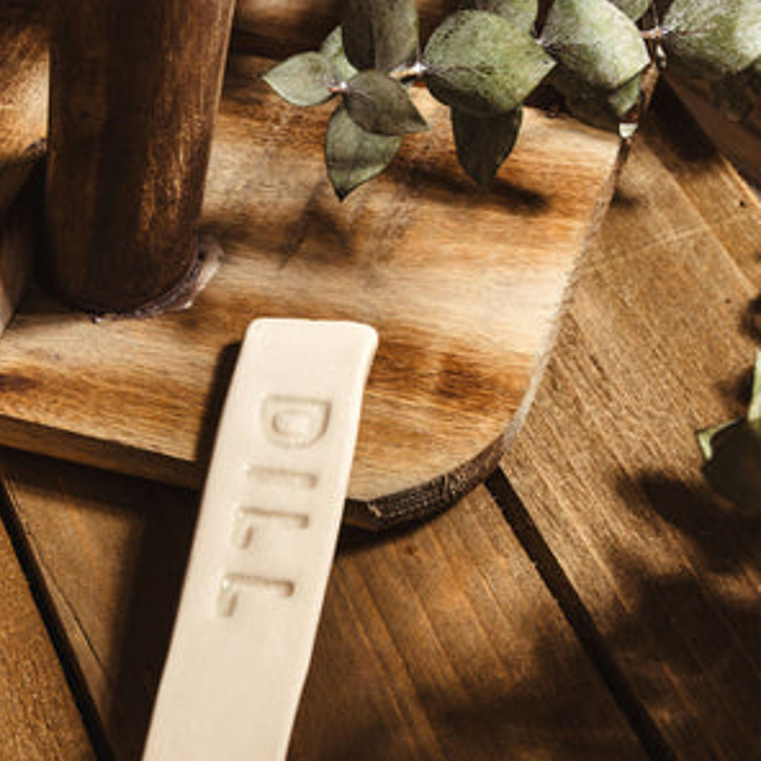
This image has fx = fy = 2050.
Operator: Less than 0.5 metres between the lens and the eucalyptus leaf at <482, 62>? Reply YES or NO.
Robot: YES
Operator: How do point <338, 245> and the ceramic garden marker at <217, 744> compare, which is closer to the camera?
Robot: the ceramic garden marker at <217, 744>
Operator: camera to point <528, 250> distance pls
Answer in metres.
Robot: approx. 0.358 metres
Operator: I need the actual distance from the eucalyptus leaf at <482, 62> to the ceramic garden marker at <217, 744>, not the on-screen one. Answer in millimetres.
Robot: approx. 123 millimetres
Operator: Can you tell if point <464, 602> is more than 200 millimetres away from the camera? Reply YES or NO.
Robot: YES
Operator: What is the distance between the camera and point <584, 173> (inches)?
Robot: approx. 14.5 inches
